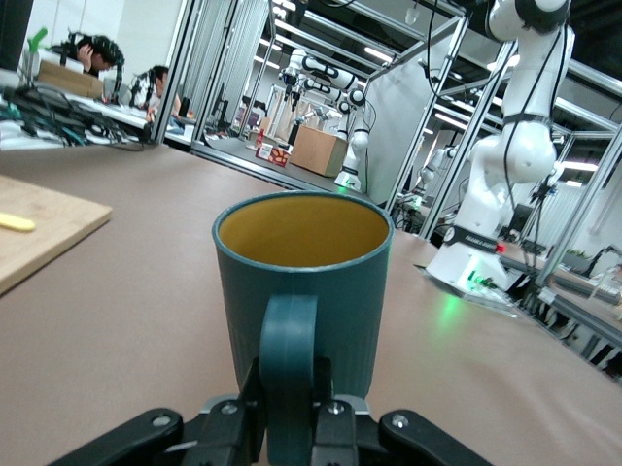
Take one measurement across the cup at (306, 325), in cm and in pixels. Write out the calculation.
Real size ≈ 6.7 cm
Edge pixels: (231, 338), (380, 313)
Size in the image = √((380 − 231)² + (338 − 313)²) = 151 px
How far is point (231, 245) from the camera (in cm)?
17.5
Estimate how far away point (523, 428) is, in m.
0.400
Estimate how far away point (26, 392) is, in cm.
22.9
